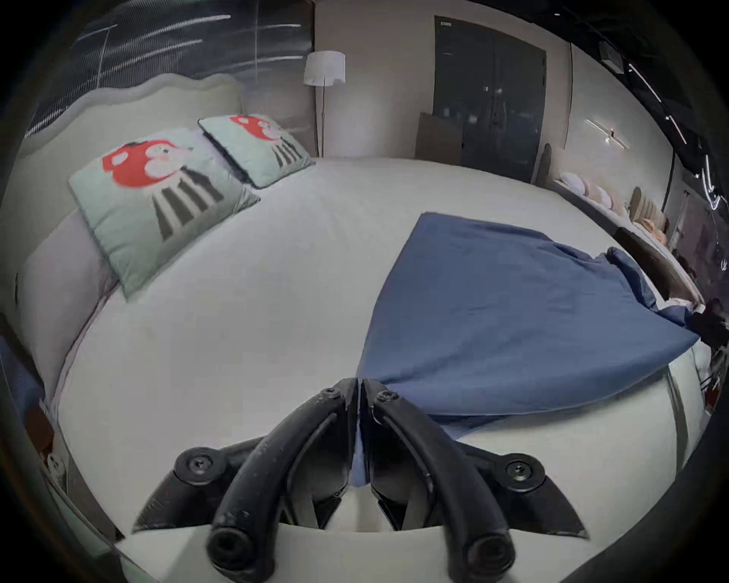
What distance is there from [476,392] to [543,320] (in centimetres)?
13.7

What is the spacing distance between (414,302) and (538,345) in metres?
0.15

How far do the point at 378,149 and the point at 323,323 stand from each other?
2600mm

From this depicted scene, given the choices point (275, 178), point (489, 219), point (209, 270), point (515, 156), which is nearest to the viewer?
point (209, 270)

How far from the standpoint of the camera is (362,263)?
291mm

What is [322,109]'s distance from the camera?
1.89 meters

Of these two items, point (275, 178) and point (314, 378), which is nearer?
point (314, 378)

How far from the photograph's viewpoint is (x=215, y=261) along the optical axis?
1.003 ft

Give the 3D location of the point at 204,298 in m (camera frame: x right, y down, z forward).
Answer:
(-0.221, 0.010, 0.244)

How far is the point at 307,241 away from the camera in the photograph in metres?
0.34

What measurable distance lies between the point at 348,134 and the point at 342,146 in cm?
16.1

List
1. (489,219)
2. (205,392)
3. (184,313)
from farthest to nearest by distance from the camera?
1. (489,219)
2. (184,313)
3. (205,392)

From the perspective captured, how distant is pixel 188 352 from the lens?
183mm

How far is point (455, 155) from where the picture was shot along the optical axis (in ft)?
4.69

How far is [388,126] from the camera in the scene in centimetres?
199.0

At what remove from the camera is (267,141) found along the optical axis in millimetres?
634

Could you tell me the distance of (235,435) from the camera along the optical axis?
131 mm

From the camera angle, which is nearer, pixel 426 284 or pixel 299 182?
pixel 426 284

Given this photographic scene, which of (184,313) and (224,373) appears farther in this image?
(184,313)

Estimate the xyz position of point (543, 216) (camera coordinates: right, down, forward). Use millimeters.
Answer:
(569, -240, 508)

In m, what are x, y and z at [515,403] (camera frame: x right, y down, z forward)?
(0.125, 0.094, 0.135)

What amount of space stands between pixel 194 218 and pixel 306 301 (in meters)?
0.33

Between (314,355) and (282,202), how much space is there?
1.461ft
